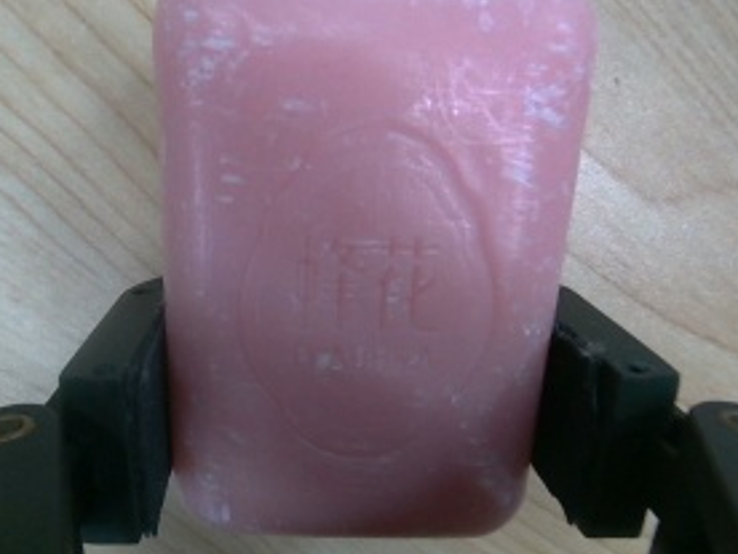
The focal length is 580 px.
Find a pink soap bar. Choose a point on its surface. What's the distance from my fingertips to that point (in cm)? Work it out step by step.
Where the fingertips would meet: pixel (354, 344), depth ≈ 11.2 cm
Pink soap bar: pixel (375, 100), depth ≈ 6.3 cm
Ahead = object depth - fingertip depth = 6.3 - 11.2 = -4.9 cm
Right of the fingertips ≈ -0.2 cm
Down from the fingertips ≈ -3.0 cm
Distance = sqrt(ahead^2 + right^2 + down^2) = sqrt((-4.9)^2 + (-0.2)^2 + (-3.0)^2) = 5.7 cm
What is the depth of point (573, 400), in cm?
7.5
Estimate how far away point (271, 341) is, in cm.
7.1
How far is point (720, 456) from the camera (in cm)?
6.2
